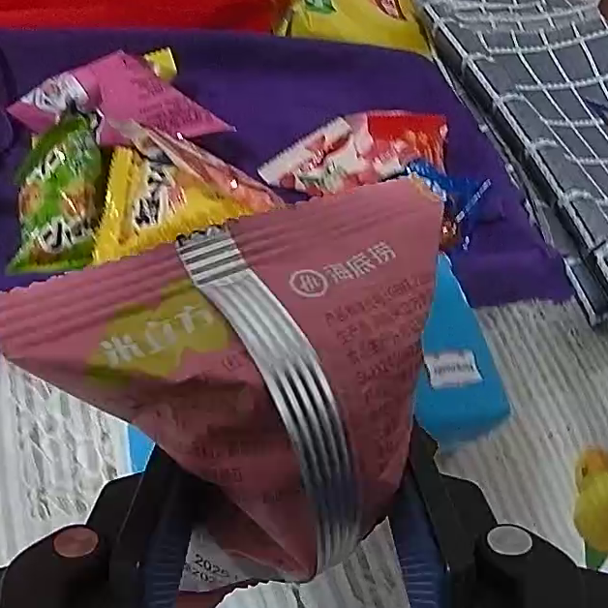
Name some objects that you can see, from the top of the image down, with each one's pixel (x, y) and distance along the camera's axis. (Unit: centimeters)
- green snack packet: [60, 178]; 25.9 cm
- blue candy wrapper: [462, 198]; 33.9 cm
- yellow snack packet: [148, 203]; 26.3 cm

